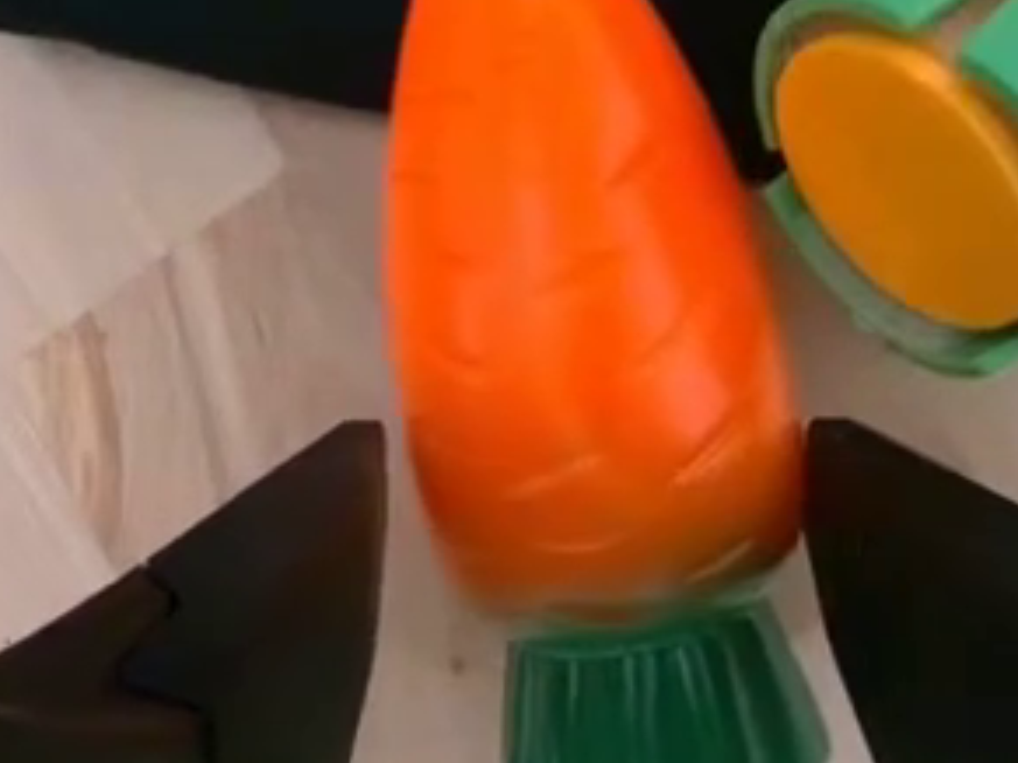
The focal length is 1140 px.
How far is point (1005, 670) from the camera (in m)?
0.073
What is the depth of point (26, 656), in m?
0.062
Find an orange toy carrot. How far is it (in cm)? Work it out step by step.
Location: (603, 432)
Opposite edges: (407, 407), (772, 322)
Span in the image = √((772 - 407)² + (407 - 322)²) = 375 px
Physical span ≈ 3.4 cm
Distance from the camera = focal length · physical span / span in the image = 1140 · 3.4 / 375 = 10.3 cm
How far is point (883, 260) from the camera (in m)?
0.094
